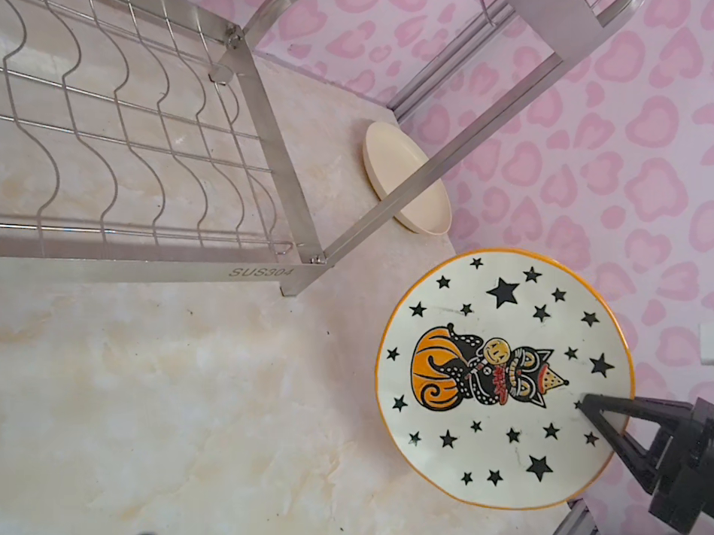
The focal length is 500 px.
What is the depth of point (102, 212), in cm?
40.8
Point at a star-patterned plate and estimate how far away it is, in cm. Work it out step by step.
Pixel: (491, 372)
Edge pixels: (458, 498), (547, 259)
Span in the image = √((547 − 458)² + (498 − 259)²) = 255 px
Physical span ≈ 22.2 cm
Distance from the camera = focal length × physical span ÷ span in the image = 500 × 22.2 ÷ 255 = 43.5 cm
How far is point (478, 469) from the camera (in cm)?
46.1
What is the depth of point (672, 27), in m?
0.74
